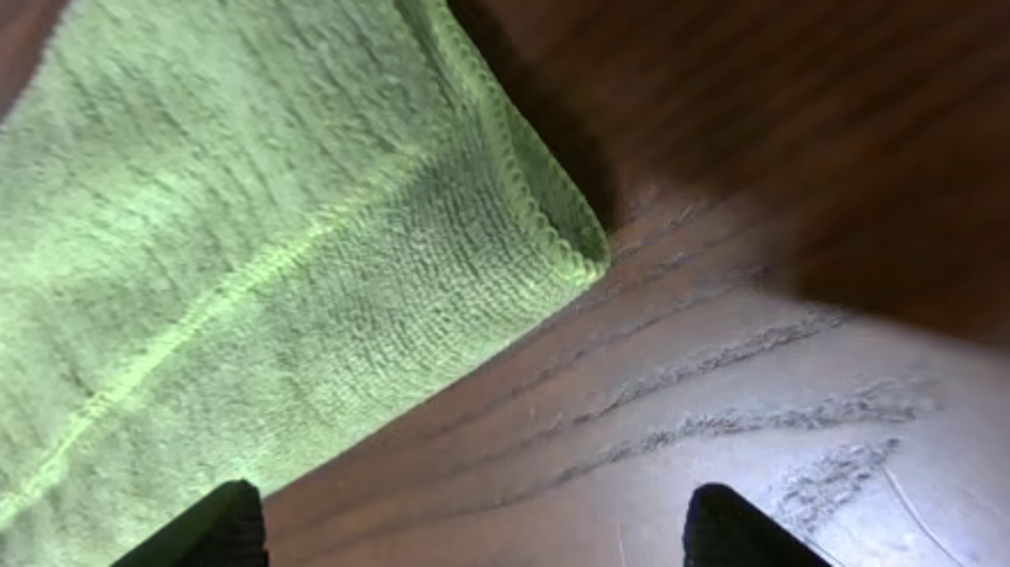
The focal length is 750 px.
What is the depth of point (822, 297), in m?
0.116
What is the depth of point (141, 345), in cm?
18.5
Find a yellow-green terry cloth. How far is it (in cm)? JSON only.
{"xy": [269, 223], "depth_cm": 15.4}
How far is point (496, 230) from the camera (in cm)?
12.9
